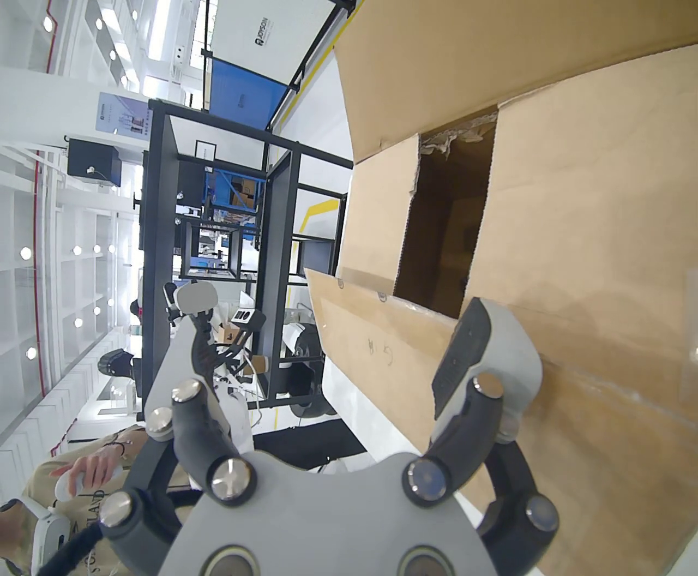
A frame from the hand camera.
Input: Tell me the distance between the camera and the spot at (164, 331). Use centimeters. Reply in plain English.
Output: Approximately 72.6 centimeters.
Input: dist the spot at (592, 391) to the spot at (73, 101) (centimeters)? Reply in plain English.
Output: Around 398.5 centimeters, point to point.
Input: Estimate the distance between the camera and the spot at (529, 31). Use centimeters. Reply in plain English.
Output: 12.8 centimeters.
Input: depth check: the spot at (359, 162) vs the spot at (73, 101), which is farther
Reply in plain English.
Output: My answer is the spot at (73, 101).
